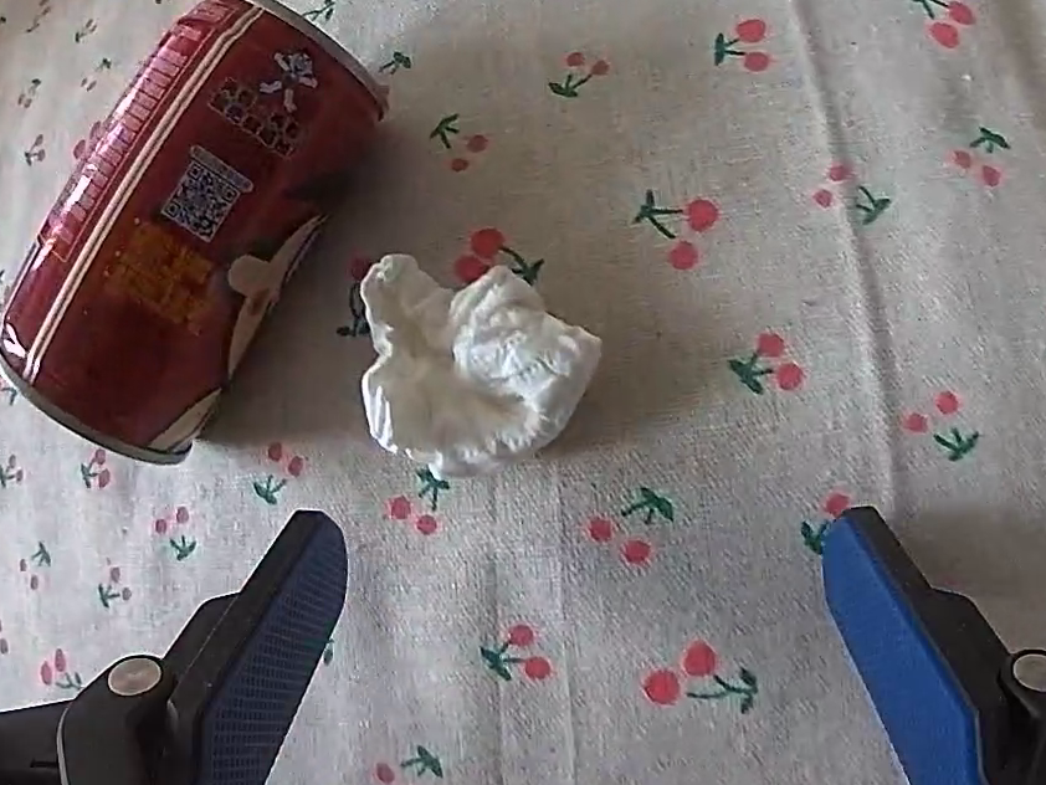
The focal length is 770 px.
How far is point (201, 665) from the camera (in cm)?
7.3
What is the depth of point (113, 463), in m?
0.158
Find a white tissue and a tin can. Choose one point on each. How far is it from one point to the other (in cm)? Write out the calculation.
White tissue: pixel (475, 379), depth ≈ 12.6 cm
Tin can: pixel (226, 149), depth ≈ 12.2 cm
Difference in the image plane ≈ 6.0 cm
Depth difference = 12.6 − 12.2 = 0.4 cm
Distance = √(difference in the image plane² + depth difference²) = √(6.0² + 0.4²) = 6.0 cm
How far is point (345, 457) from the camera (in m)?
0.144
